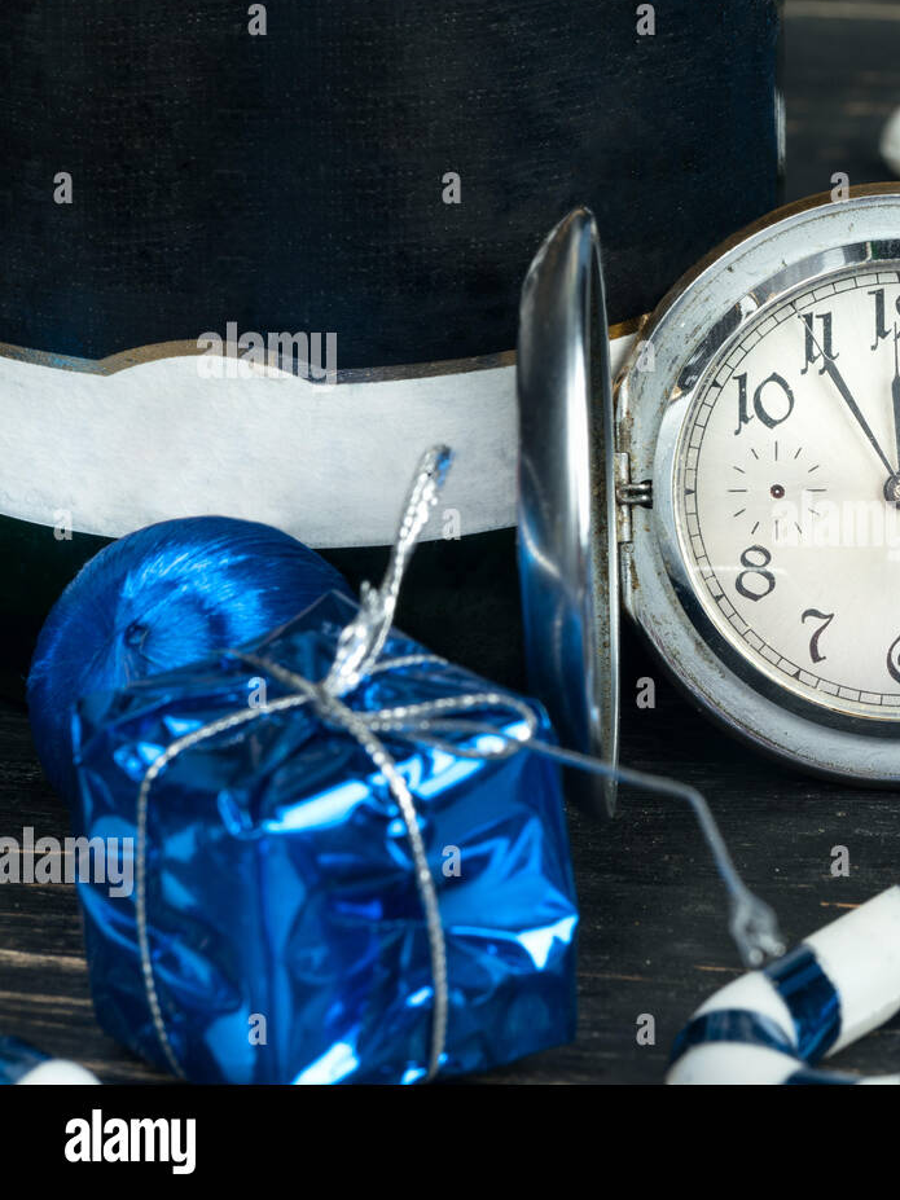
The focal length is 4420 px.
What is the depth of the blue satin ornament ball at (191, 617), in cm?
35.4
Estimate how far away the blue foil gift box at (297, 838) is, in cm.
32.9
